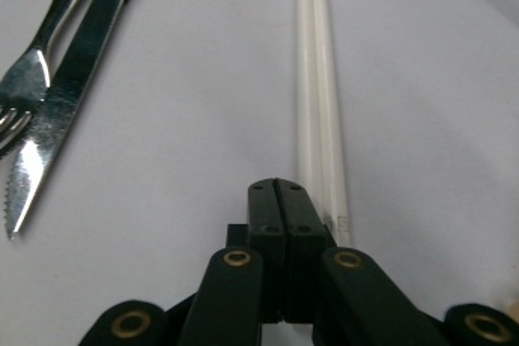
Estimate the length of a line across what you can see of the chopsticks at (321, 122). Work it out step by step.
Real size ~ 1.5 cm
Endpoints: (297, 125), (339, 121)
Size in the image = sqrt((339 - 297)**2 + (125 - 121)**2) = 42 px
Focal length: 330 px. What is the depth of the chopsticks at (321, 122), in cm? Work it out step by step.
Depth = focal length * real size / size in the image = 330 * 1.5 / 42 = 11.8 cm
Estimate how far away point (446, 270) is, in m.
0.104
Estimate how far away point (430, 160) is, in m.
0.115
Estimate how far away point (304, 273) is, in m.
0.073
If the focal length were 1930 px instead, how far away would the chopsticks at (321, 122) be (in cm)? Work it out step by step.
Depth = focal length * real size / size in the image = 1930 * 1.5 / 42 = 68.9 cm
